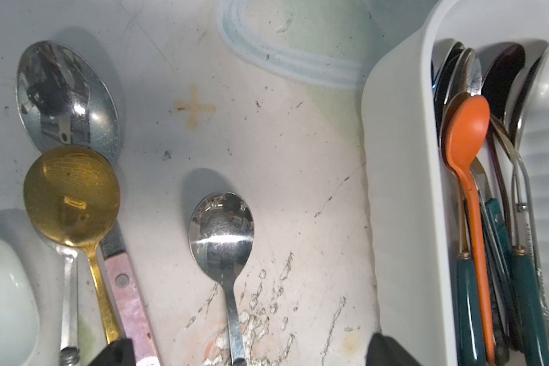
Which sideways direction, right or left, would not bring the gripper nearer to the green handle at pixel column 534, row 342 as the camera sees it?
Left.
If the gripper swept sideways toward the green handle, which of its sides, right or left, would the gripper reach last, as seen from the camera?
Right.
